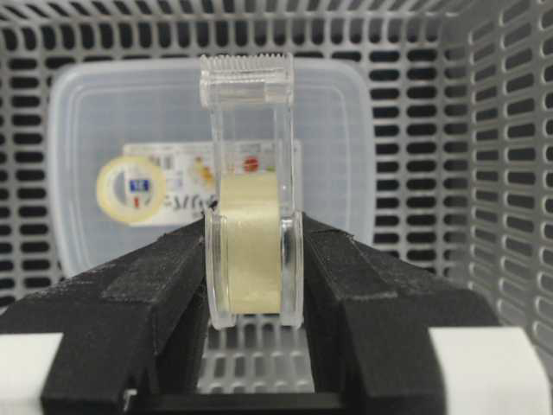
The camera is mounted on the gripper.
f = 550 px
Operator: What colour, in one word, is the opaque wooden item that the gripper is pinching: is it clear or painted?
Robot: Clear
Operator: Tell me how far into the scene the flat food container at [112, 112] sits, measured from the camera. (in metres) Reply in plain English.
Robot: The flat food container at [112, 112] is at a depth of 0.353 m.
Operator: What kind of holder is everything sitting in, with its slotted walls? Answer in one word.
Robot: Basket
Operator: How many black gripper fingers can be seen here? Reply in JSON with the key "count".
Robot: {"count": 2}
